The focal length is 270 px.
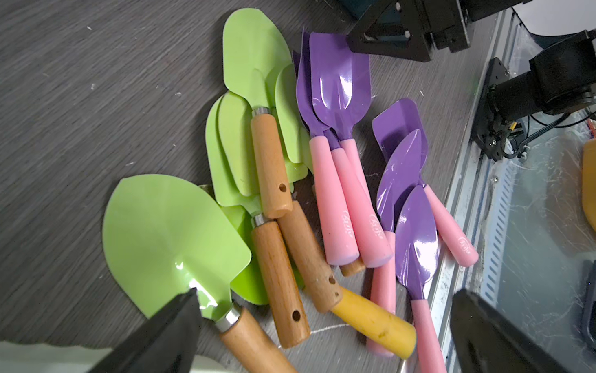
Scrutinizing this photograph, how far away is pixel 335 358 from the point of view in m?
0.25

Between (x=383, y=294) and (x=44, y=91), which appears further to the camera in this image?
(x=383, y=294)

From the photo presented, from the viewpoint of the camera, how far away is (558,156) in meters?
0.52

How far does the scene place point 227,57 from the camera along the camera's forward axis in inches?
8.86

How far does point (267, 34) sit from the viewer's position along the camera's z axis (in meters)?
0.26

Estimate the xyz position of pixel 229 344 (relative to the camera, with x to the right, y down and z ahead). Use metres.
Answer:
(-0.043, 0.093, 0.190)

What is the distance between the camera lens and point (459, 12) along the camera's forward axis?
0.17 m

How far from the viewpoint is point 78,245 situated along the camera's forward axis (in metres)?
0.18

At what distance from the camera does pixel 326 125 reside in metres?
0.26

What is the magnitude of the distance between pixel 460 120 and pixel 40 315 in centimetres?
47.4

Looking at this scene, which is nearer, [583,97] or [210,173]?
[210,173]

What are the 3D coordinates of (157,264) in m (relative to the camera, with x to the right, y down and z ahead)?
(-0.087, 0.044, 0.185)

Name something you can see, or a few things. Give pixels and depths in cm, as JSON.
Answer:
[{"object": "green shovel", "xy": [177, 232], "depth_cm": 19.0}]

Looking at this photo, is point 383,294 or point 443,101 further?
point 443,101

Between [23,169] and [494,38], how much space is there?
0.69 m

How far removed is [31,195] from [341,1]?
32.4cm

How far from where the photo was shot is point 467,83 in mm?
413

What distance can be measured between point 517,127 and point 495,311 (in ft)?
1.60
